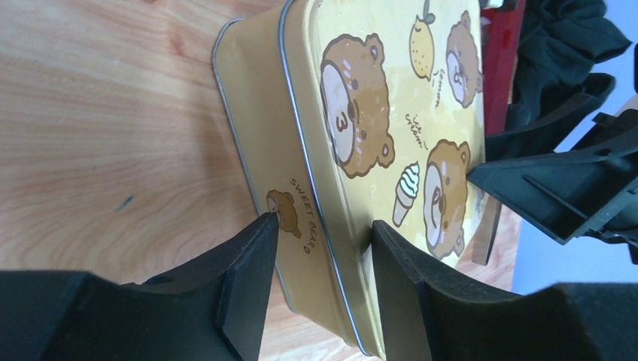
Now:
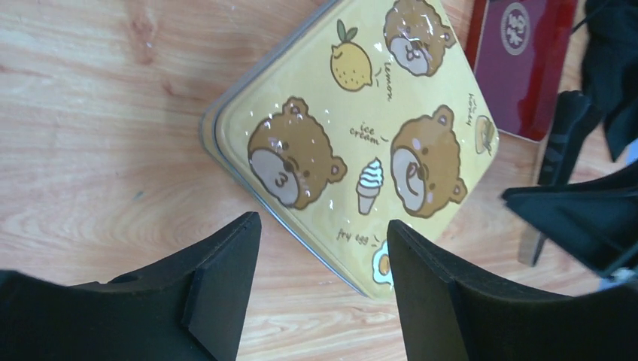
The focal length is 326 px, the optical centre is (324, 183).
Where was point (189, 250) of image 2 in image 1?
on the gripper
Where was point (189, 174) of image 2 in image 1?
[198, 172]
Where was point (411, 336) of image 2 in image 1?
on the gripper
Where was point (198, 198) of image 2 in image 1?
[206, 206]
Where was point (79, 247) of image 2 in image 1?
hidden
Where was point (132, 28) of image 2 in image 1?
out of view
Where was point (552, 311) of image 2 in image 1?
on the gripper
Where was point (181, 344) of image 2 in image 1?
on the gripper
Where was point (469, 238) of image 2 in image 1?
hidden
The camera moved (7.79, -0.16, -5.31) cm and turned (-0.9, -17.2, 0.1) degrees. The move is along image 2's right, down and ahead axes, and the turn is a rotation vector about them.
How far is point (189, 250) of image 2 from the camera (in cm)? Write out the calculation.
In image 1: it moves with the camera, so can't triangulate
Depth: about 9.8 cm
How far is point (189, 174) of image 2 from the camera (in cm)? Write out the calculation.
In image 1: (198, 172)
Lens distortion: small
Corrected for the turn = (198, 172) rotated by (0.9, 17.2, -0.1) degrees = (302, 168)
Disparity in x = 302 - 189 = 113 px
Pixels from centre = 302 - 324 = -22 px
Depth = (focal length * move right - pixels from centre * move ahead) / disparity = (326 * 7.79 - (-22) * (-5.31)) / 113 = (2539.54 - 116.82) / 113 = 2422.72 / 113 = 21.4 cm
